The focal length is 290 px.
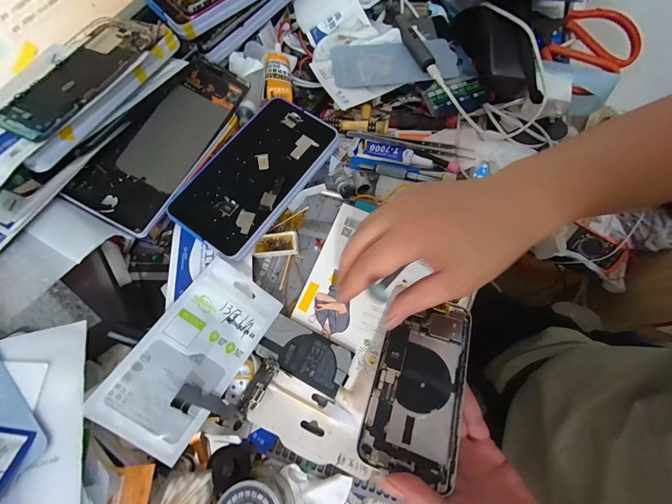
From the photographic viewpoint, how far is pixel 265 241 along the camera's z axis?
31.4 centimetres

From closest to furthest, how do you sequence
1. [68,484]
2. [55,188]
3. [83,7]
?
[68,484]
[55,188]
[83,7]

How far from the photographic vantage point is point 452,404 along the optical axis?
23.1 cm

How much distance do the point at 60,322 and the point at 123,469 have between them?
0.127 metres

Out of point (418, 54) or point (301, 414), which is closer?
point (301, 414)

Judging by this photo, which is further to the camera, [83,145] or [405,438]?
[83,145]

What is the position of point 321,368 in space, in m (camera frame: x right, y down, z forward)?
(-0.013, 0.108, 0.265)

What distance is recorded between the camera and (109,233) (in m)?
0.287

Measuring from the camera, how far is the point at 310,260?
0.314 m

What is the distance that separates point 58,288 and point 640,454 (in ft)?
1.664

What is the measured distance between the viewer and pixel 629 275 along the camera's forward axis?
0.763 metres

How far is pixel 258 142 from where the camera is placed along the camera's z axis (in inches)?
13.00

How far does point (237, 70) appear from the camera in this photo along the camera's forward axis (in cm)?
36.9

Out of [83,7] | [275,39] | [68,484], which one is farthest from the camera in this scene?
[275,39]

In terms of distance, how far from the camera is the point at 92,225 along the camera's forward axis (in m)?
0.285

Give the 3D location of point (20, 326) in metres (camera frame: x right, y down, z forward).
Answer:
(-0.255, 0.060, 0.231)

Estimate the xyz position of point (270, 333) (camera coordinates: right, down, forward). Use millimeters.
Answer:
(-63, 78, 276)

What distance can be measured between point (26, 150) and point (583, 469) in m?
0.549

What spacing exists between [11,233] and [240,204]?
0.198 metres

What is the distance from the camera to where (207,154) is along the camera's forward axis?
0.329 metres

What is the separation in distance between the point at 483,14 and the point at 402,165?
9.16 inches

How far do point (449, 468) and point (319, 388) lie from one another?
115 mm

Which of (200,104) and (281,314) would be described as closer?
(281,314)
